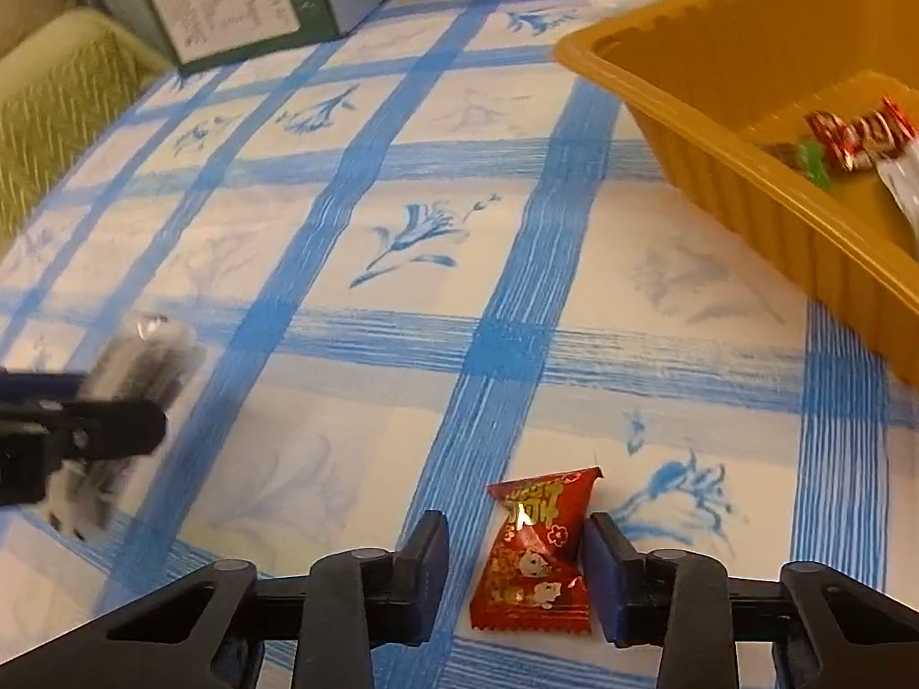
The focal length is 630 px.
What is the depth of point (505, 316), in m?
0.231
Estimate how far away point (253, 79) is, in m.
0.439
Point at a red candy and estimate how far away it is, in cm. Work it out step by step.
Location: (536, 551)
Edge pixels: (529, 631), (540, 476)
Size in the image = sqrt((540 - 529)^2 + (631 - 476)^2) = 155 px
Actual size ≈ 4.3 cm
Distance from the camera = focal length * actual size / size in the image = 630 * 4.3 / 155 = 17.5 cm
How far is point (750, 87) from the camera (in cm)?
24.9
